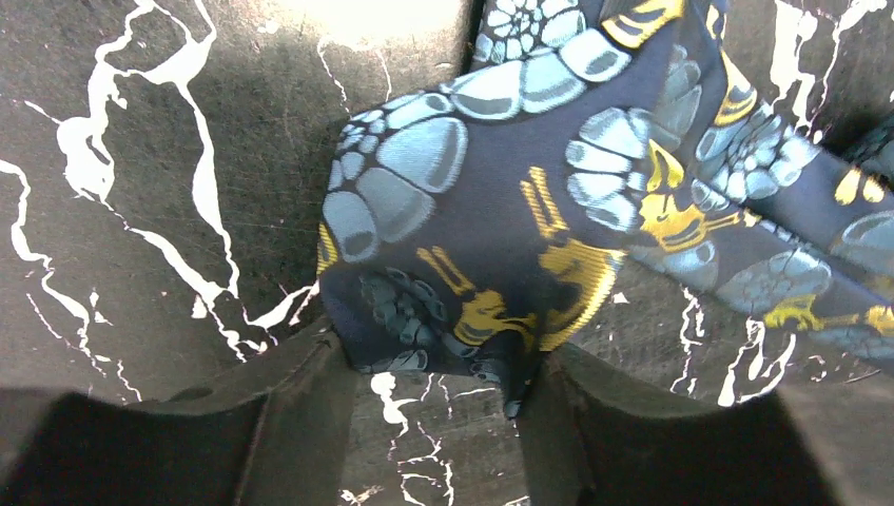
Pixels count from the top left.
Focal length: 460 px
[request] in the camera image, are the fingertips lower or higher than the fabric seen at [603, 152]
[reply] lower
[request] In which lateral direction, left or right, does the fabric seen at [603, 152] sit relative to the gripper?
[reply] right
